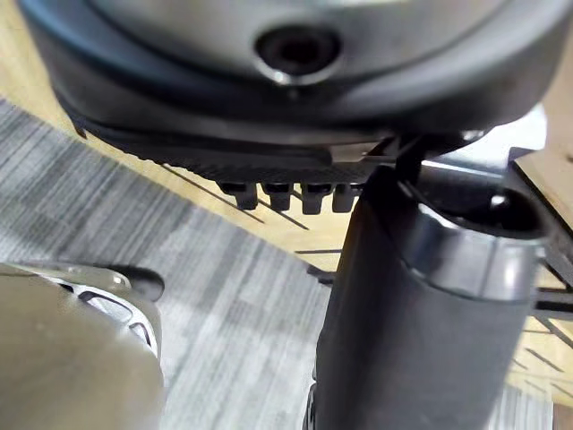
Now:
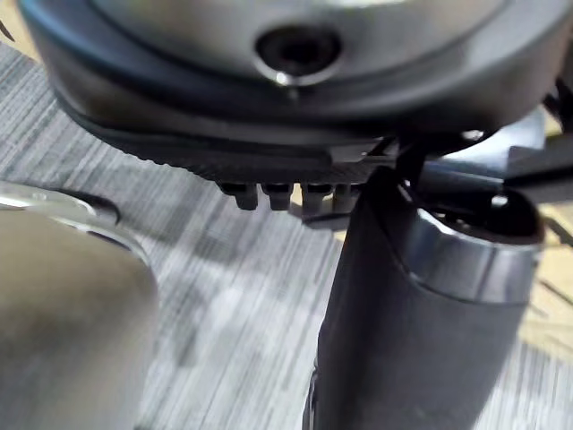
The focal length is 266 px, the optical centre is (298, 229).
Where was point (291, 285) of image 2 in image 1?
hidden
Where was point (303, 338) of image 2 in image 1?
hidden
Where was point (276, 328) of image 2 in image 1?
hidden
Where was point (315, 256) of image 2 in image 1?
hidden
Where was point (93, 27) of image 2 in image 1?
on the gripper
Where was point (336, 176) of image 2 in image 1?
on the gripper
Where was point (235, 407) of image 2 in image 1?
out of view
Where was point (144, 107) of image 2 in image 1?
on the gripper
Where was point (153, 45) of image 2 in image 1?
on the gripper
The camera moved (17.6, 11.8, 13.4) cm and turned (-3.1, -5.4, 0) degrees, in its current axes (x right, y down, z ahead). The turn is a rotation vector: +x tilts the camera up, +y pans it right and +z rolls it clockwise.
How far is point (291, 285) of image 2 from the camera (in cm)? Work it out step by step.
Match in image 1: hidden, so can't triangulate
Depth by eye ≈ 61.4 cm
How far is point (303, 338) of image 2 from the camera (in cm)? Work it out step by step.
Match in image 1: hidden, so can't triangulate
Depth by eye ≈ 62.7 cm
